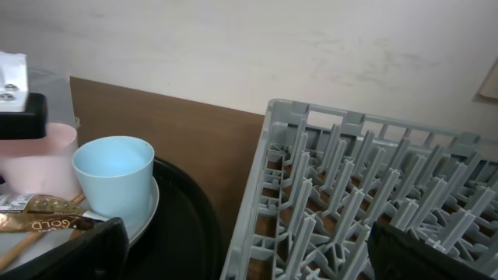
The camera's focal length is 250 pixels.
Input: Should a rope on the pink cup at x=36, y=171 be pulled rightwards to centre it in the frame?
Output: yes
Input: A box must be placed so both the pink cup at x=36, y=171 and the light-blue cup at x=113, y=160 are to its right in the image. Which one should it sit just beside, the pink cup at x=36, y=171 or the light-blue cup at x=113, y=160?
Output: the pink cup
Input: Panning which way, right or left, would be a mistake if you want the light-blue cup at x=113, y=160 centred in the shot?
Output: right
